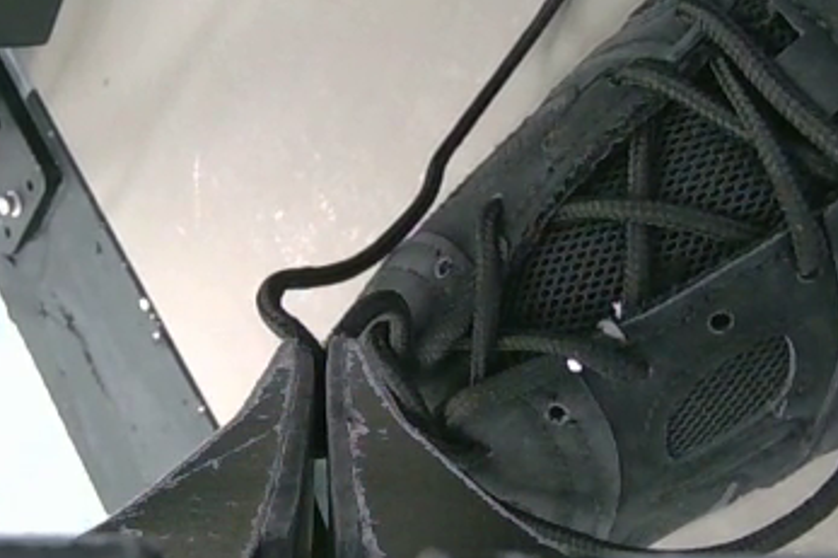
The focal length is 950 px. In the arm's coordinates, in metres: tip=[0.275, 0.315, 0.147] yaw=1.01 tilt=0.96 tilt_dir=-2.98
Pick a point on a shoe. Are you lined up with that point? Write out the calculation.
Shoe: at (822, 187)
Where the gripper would land if lowered straight down: (427, 322)
Gap right in the image ~ 0.055 m
Gap up in the image ~ 0.027 m
Image right, in the arm's axes = (cos(yaw), sin(yaw)) = (cos(1.01), sin(1.01)) = (0.532, 0.847)
Image up, in the arm's axes = (-sin(yaw), cos(yaw)) = (-0.847, 0.532)
Move = gap right * image right + gap up * image up = 0.055 * (0.532, 0.847) + 0.027 * (-0.847, 0.532) = (0.006, 0.061) m
New position = tip + move = (0.275, 0.315) + (0.006, 0.061) = (0.281, 0.376) m
Distance to move = sqrt(0.006**2 + 0.061**2) = 0.061 m
Lined up (within 0.02 m)? 0.061 >= 0.02, so no
